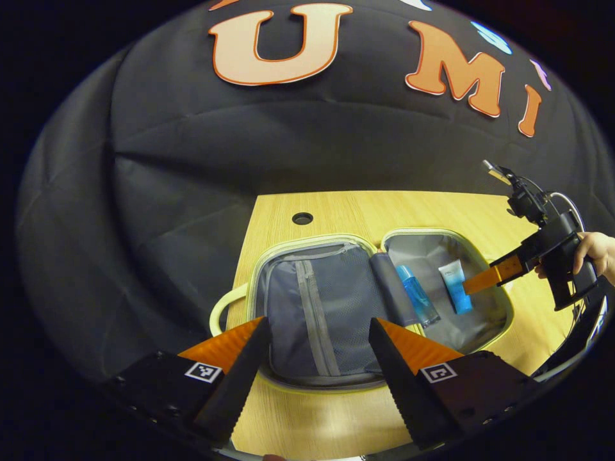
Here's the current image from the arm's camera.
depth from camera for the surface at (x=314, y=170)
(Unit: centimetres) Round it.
52 cm.

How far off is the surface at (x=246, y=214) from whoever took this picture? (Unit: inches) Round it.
24 in.

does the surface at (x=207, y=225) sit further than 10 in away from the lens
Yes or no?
Yes.

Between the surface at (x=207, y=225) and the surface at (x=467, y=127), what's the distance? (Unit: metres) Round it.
0.86 m.

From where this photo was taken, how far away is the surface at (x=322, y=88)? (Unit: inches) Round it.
14 in.

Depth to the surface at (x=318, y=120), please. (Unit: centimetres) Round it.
42 cm.

